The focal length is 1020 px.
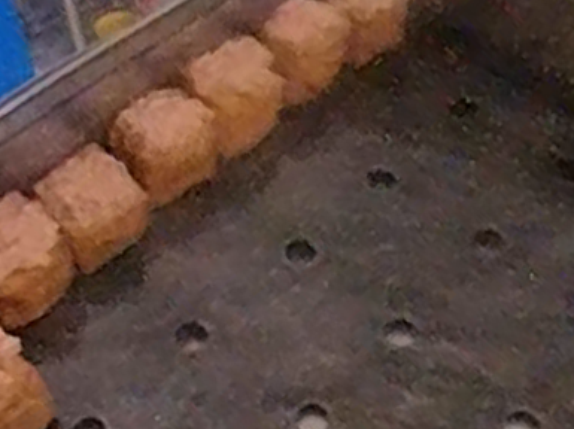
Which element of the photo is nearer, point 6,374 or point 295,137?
point 6,374

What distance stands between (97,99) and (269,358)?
14.9 centimetres

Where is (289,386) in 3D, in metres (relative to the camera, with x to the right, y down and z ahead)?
(0.001, 0.078, 0.461)

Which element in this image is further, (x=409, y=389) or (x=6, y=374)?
(x=409, y=389)

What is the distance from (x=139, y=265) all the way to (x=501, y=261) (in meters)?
0.179

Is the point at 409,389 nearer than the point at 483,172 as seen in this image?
Yes

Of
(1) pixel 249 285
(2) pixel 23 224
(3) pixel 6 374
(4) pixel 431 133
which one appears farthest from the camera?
(4) pixel 431 133

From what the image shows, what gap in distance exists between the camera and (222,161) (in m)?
0.532

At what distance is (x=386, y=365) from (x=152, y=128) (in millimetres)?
159

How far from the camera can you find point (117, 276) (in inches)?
19.86

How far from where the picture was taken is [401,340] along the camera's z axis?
0.476 m

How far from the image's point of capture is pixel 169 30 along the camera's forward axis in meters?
0.501

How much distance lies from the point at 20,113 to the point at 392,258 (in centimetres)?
19.0

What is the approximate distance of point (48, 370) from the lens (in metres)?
0.462

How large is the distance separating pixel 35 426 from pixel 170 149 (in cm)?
14.7

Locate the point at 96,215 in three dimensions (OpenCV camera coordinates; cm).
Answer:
(-8.9, 0.0, 47.5)

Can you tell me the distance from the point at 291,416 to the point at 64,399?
10.2 cm

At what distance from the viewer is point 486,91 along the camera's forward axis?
557 mm

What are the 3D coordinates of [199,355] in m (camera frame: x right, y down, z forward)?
(-0.041, 0.066, 0.474)

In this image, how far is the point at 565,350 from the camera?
0.464 metres

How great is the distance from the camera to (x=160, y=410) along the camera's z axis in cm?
45.5

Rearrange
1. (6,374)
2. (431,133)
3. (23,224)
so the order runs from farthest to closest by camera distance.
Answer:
(431,133), (23,224), (6,374)

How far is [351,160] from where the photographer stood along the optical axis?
1.779 feet
